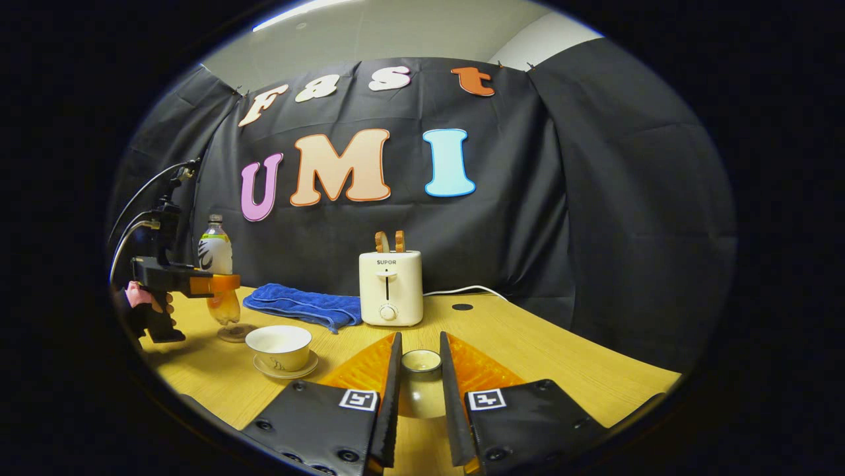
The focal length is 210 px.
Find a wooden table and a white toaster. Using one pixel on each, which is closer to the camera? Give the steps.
Wooden table: at (528, 356), depth: about 25.4 cm
White toaster: at (389, 287), depth: about 42.0 cm
Compare the depths: 25.4 < 42.0
Closer: wooden table
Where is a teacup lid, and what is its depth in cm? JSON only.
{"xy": [422, 362], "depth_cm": 11.0}
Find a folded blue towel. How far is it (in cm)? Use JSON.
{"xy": [300, 305], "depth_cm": 44.9}
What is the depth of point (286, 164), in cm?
73.5
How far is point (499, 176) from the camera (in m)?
0.715
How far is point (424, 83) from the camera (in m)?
0.773
